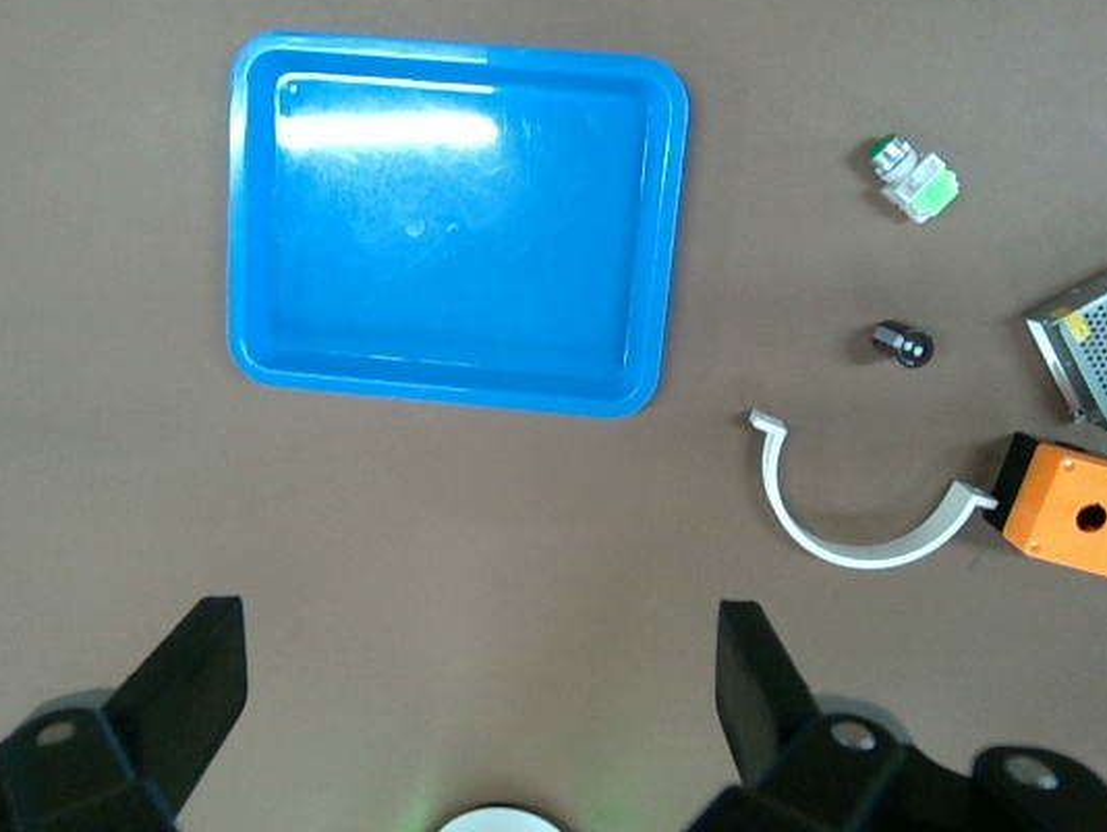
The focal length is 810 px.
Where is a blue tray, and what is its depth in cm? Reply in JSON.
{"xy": [452, 210], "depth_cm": 62.0}
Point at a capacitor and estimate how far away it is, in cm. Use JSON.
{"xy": [904, 343], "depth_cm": 57.5}
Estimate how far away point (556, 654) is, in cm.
68.4
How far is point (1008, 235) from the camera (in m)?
0.599
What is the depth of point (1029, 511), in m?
0.584
